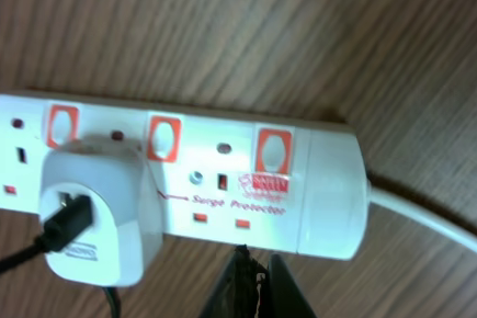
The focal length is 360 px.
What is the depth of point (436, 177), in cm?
18.5
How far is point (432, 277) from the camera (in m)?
0.205
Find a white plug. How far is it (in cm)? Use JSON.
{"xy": [97, 169], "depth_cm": 15.2}
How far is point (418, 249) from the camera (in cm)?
20.0
